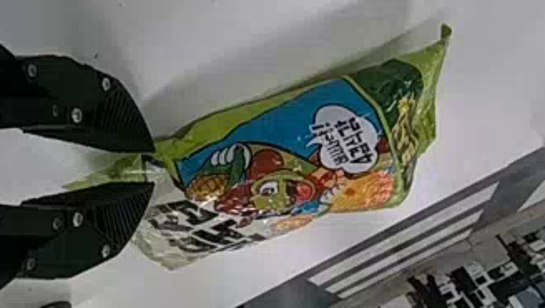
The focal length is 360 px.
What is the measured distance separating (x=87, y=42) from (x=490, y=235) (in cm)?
672.5

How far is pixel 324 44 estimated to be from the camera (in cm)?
22.5

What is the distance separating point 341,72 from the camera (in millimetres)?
251

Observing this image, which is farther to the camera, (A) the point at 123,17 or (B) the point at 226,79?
(B) the point at 226,79

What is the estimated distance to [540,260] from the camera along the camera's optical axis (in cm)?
759.5

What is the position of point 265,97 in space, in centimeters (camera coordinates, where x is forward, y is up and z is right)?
(24.1, 3.7, -0.5)

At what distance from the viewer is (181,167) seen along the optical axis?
232mm

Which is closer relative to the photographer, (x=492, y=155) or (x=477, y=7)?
(x=477, y=7)

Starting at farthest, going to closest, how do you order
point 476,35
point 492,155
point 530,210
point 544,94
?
point 530,210, point 492,155, point 544,94, point 476,35

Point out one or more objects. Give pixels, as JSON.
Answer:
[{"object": "green bag", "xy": [279, 167]}]

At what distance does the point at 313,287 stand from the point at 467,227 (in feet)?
7.924

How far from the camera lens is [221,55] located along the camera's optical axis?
202 millimetres

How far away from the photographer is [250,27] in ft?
0.638

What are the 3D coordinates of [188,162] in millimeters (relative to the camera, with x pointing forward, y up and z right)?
(231, -5, -54)

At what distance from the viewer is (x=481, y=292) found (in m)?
8.370

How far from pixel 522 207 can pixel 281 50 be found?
6588 mm

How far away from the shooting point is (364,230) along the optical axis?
557 mm

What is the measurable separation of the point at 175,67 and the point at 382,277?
20.116 feet
